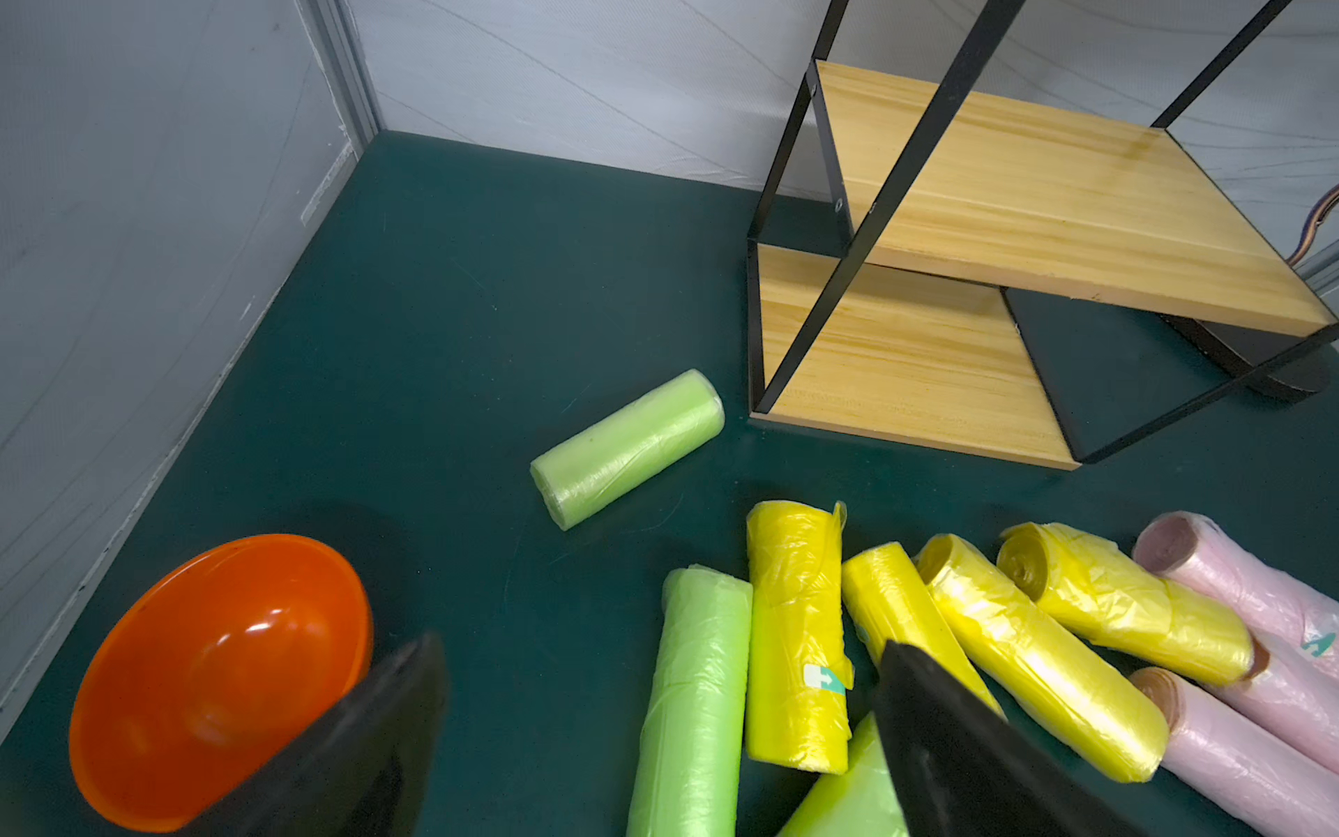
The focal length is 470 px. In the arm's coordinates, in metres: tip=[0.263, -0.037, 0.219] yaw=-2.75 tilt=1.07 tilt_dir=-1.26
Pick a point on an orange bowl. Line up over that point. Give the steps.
Orange bowl: at (239, 649)
Going straight down, the gripper lands at: (613, 721)
Gap right in the picture ~ -0.196 m
Gap up in the picture ~ 0.029 m
Picture right, in the arm's axes = (cos(yaw), sin(yaw)) = (cos(-2.75), sin(-2.75)) = (-0.924, -0.382)
Picture up, in the arm's axes = (-sin(yaw), cos(yaw)) = (0.382, -0.924)
Move = gap right * picture right + gap up * picture up = -0.196 * (-0.924, -0.382) + 0.029 * (0.382, -0.924) = (0.192, 0.048) m
New position = tip + move = (0.263, -0.037) + (0.192, 0.048) = (0.455, 0.011) m
Distance to move = sqrt(0.192**2 + 0.048**2) = 0.198 m
Already lined up (within 0.02 m)? 0.198 >= 0.02, so no
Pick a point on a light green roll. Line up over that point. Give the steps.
Light green roll: at (625, 448)
Going straight down, the gripper lands at: (613, 721)
Gap right in the picture ~ -0.002 m
Gap up in the picture ~ 0.142 m
Picture right, in the arm's axes = (cos(yaw), sin(yaw)) = (cos(-2.75), sin(-2.75)) = (-0.924, -0.382)
Picture up, in the arm's axes = (-sin(yaw), cos(yaw)) = (0.382, -0.924)
Move = gap right * picture right + gap up * picture up = -0.002 * (-0.924, -0.382) + 0.142 * (0.382, -0.924) = (0.056, -0.130) m
New position = tip + move = (0.263, -0.037) + (0.056, -0.130) = (0.319, -0.167) m
Distance to move = sqrt(0.056**2 + (-0.130)**2) = 0.142 m
Already lined up (within 0.02 m)? 0.142 >= 0.02, so no
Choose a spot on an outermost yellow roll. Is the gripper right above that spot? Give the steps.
Outermost yellow roll: at (1076, 695)
Going straight down, the gripper lands at: (613, 721)
Gap right in the picture ~ 0.262 m
Gap up in the picture ~ 0.010 m
Picture right, in the arm's axes = (cos(yaw), sin(yaw)) = (cos(-2.75), sin(-2.75)) = (-0.924, -0.382)
Picture up, in the arm's axes = (-sin(yaw), cos(yaw)) = (0.382, -0.924)
Move = gap right * picture right + gap up * picture up = 0.262 * (-0.924, -0.382) + 0.010 * (0.382, -0.924) = (-0.238, -0.109) m
New position = tip + move = (0.263, -0.037) + (-0.238, -0.109) = (0.025, -0.146) m
Distance to move = sqrt((-0.238)**2 + (-0.109)**2) = 0.262 m
Lined up (within 0.02 m)? 0.262 >= 0.02, so no
